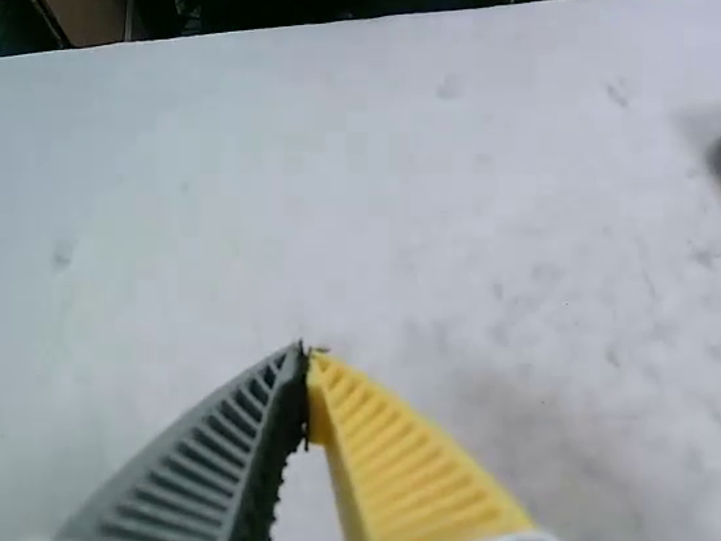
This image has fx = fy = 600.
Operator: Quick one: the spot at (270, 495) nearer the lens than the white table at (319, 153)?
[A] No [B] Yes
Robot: [B]
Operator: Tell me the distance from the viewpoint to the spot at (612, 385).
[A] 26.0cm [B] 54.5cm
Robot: [A]
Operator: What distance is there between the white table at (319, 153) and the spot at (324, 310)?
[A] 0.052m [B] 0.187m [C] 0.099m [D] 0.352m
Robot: [C]
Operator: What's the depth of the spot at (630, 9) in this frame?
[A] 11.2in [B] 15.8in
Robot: [B]
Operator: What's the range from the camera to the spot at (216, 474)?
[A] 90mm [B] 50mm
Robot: [A]
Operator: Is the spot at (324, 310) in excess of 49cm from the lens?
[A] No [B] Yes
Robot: [A]
